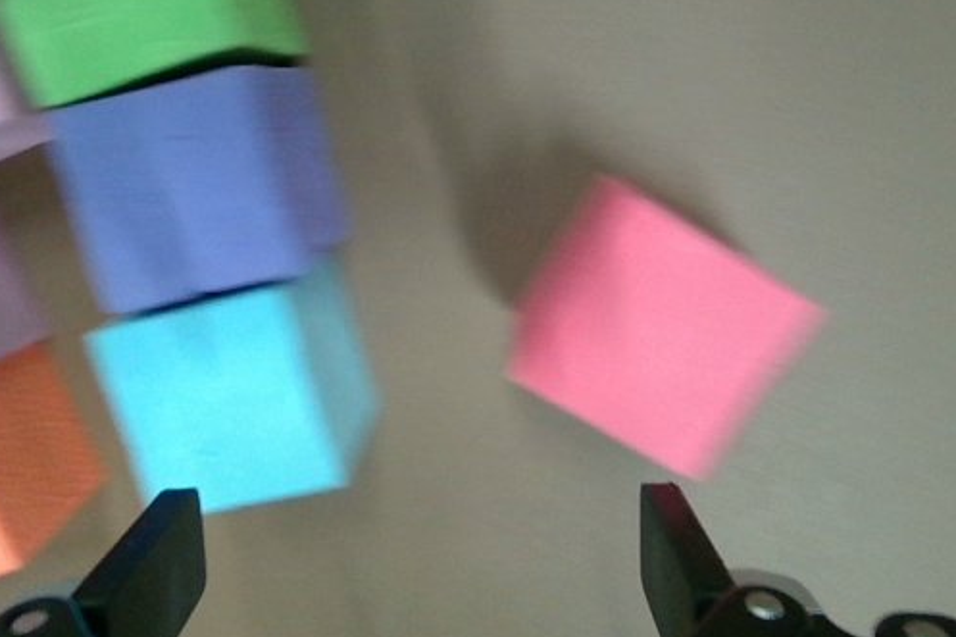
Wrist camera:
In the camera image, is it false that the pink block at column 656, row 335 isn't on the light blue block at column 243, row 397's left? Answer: no
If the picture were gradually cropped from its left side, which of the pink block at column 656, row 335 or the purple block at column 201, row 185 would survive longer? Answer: the pink block
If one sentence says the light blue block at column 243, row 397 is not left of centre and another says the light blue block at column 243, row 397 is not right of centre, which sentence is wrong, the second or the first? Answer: the first
